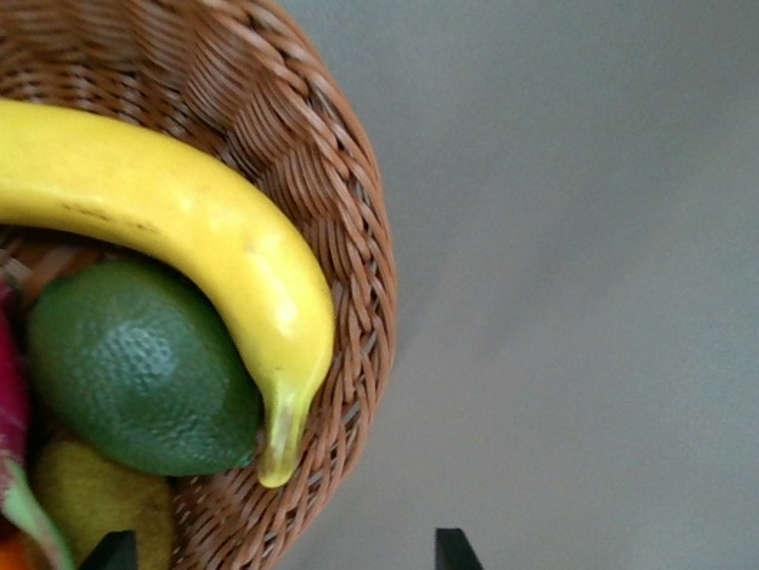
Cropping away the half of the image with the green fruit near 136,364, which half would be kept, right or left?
right
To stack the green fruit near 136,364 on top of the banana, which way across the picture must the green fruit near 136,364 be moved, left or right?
left
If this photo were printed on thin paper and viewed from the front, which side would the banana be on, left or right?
left
